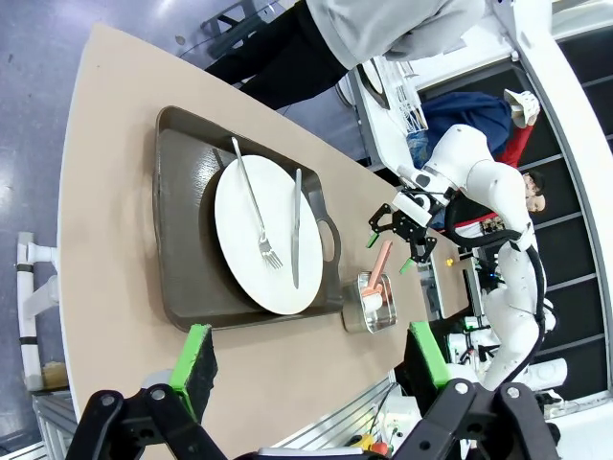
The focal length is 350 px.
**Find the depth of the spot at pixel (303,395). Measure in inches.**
Close to 20.4 inches.

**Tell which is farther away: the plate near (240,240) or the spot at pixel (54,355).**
The spot at pixel (54,355), it's more distant.

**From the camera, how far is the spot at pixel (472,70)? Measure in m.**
Roughly 4.625 meters from the viewpoint.

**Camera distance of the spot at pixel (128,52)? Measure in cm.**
The spot at pixel (128,52) sits about 39.5 centimeters away.

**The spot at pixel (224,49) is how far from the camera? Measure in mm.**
Depth: 1823 millimeters.

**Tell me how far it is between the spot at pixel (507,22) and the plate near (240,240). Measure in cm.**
I get 555.6 centimeters.

